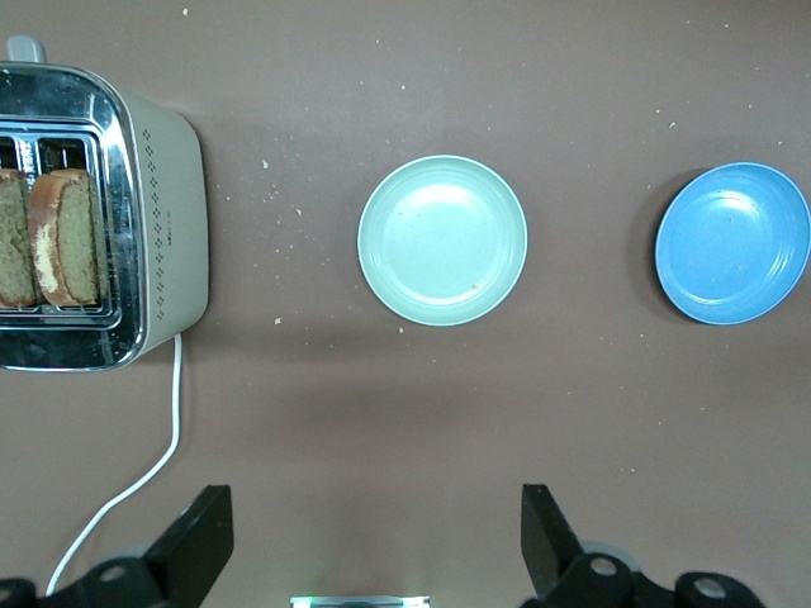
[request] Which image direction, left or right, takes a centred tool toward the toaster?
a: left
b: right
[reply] a: left
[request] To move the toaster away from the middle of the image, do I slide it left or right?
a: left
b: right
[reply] a: left
